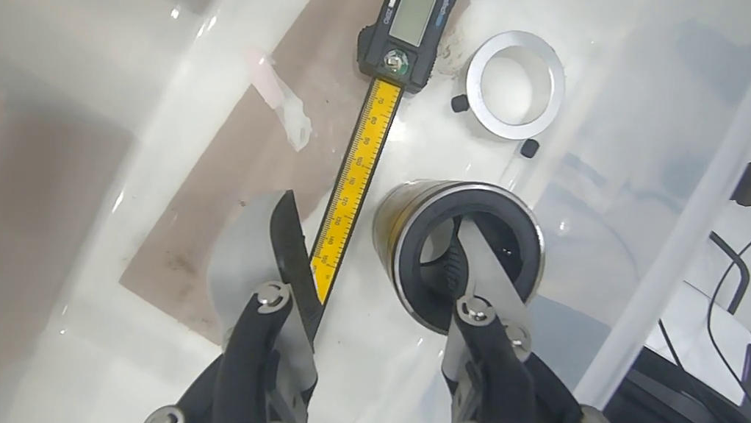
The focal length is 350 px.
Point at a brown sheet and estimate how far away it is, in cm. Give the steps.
Position in the image: (240, 142)
Endpoints: (231, 113), (331, 182)
Span in pixels = √((331 − 231)² + (182 − 113)²) = 121 px
True span ≈ 5.8 cm
Distance = focal length × true span / span in pixels = 350 × 5.8 / 121 = 16.8 cm
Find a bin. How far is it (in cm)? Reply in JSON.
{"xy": [717, 112], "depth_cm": 10.1}
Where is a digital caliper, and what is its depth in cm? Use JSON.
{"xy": [415, 0], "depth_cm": 15.2}
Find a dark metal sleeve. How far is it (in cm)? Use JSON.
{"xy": [517, 251], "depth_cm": 11.6}
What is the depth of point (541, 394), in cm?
7.7
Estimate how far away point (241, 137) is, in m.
0.17
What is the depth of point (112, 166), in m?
0.16
